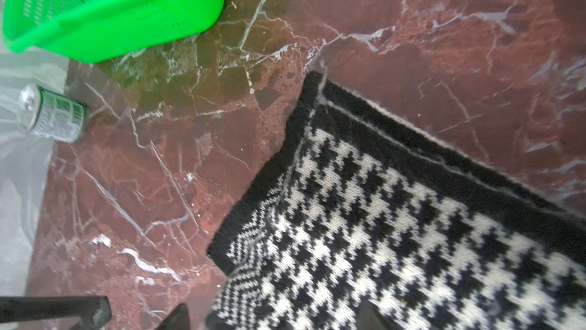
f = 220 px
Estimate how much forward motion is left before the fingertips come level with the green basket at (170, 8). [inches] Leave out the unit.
8.9
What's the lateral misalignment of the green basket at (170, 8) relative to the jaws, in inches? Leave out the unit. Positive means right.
-4.3
